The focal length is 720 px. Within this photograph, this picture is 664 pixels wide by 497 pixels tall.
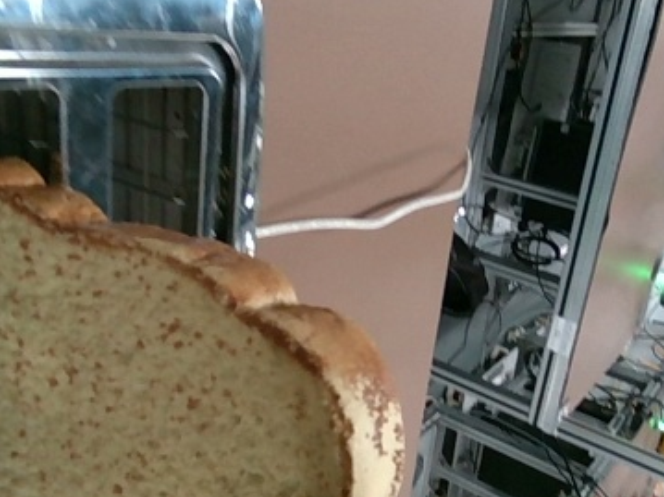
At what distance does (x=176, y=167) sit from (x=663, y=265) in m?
1.914

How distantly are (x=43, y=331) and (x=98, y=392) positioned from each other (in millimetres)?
21

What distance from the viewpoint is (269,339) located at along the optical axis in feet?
0.491

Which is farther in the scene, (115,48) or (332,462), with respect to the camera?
(115,48)

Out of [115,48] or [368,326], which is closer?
[115,48]

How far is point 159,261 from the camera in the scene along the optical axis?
0.163m

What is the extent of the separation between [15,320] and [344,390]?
0.315 ft

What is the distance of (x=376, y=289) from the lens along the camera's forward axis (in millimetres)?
725

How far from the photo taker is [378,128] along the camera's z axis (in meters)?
0.646

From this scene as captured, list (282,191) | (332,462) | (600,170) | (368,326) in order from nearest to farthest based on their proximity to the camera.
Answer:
(332,462) → (282,191) → (368,326) → (600,170)

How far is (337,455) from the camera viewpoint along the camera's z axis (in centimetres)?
14.2

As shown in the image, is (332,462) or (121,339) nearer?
(332,462)

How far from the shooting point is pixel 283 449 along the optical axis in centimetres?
15.1

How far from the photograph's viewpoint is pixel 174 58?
8.92 inches

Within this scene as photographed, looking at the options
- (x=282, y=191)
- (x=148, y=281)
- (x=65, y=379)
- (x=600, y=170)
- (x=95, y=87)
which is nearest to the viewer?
(x=148, y=281)

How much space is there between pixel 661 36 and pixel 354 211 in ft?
3.005

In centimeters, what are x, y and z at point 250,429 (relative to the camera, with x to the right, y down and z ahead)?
(-1.8, 4.0, 15.6)

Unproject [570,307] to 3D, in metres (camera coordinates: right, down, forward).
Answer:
(0.491, 0.122, 1.435)

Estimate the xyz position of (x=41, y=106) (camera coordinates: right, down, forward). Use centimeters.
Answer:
(-7.8, -3.8, 20.1)

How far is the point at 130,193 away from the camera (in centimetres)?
24.5

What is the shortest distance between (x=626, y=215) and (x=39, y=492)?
1.453 metres

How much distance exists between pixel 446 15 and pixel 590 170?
0.777 meters

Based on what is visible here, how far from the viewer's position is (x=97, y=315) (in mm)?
175
